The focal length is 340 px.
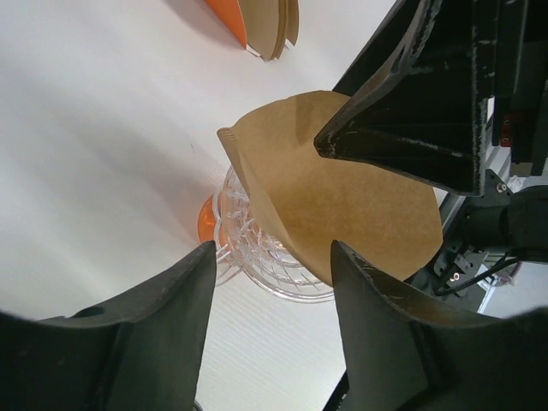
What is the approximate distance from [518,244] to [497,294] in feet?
0.484

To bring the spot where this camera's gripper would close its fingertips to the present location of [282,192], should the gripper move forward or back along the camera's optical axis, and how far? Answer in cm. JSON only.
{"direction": "forward", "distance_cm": 4.8}

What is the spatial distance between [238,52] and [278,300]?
1.000 feet

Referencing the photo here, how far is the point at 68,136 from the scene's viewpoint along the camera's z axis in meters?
0.338

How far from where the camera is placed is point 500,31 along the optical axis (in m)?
0.085

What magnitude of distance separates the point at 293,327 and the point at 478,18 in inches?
14.36

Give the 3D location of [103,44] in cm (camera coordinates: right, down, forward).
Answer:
(-18.9, -17.7, 35.9)

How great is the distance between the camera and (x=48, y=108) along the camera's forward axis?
335 mm

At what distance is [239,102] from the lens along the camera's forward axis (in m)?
0.403

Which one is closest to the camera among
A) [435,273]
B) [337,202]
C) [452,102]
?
[452,102]

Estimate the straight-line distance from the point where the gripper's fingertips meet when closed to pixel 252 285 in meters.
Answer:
0.247

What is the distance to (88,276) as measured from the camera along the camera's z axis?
33.0 cm

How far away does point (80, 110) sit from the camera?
1.130 feet

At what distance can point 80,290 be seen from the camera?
1.070ft

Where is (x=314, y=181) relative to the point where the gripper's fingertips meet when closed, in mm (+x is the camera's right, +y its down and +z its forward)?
(24, -33, 50)

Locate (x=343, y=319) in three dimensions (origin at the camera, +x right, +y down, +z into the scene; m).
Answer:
(0.024, 0.040, 0.121)

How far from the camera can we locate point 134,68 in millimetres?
367

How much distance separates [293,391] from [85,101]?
1.294 feet

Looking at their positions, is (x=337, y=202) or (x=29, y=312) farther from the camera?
(x=29, y=312)

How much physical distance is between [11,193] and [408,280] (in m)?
0.465

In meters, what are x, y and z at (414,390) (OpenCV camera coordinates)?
(0.027, 0.036, 0.065)

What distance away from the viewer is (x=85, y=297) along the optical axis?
12.88 inches

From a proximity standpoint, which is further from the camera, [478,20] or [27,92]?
[27,92]

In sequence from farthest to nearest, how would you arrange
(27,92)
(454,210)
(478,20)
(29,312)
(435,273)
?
(454,210) → (435,273) → (27,92) → (29,312) → (478,20)

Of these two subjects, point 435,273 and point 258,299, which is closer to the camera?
point 258,299

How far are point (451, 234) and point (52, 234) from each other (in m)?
0.494

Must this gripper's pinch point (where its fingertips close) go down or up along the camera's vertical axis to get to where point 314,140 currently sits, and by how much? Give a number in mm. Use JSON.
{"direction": "up", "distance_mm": 52}
